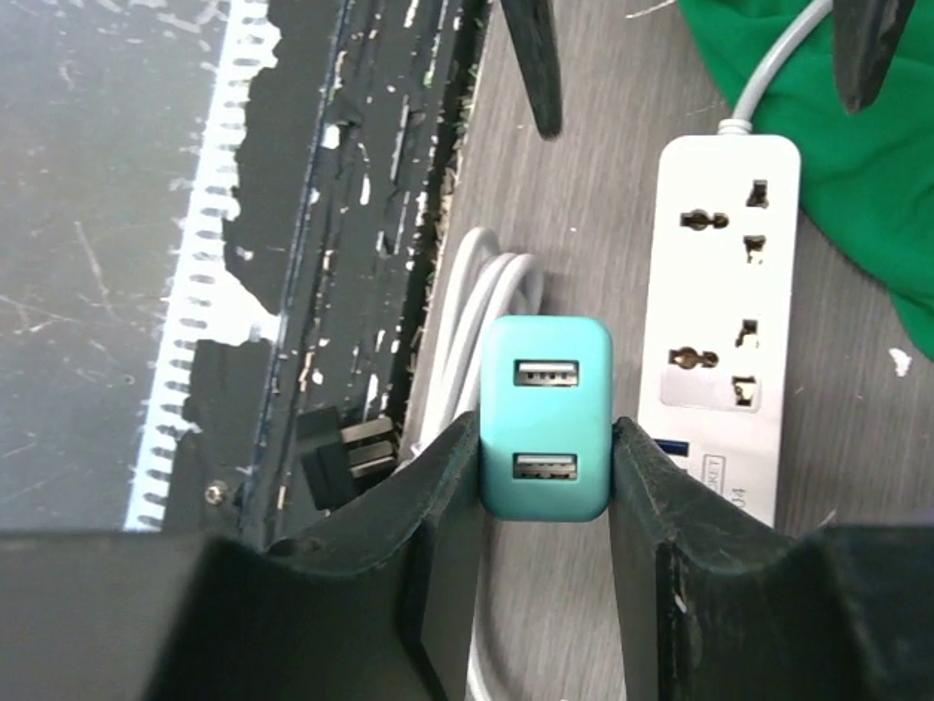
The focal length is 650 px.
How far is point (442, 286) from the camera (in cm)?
28.3
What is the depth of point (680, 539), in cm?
7.7
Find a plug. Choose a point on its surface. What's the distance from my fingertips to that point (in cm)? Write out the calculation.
Where the fingertips would meet: at (544, 429), depth ≈ 14.9 cm
Plug: at (545, 395), depth ≈ 12.3 cm
Forward = object depth − fingertip depth = 12.3 − 14.9 = -2.6 cm
Right of the fingertips ≈ 0.1 cm
Down from the fingertips ≈ -1.0 cm
Distance = √(forward² + right² + down²) = √((-2.6)² + 0.1² + (-1.0)²) = 2.8 cm
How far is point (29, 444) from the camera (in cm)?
32.9
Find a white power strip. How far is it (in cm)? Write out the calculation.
Pixel: (725, 228)
Edge pixels: (645, 320), (787, 331)
Apparent size = √((787 − 645)² + (331 − 320)²) = 142 px
Real size ≈ 4.8 cm
Distance from the camera = focal length × real size / apparent size = 650 × 4.8 / 142 = 22.0 cm
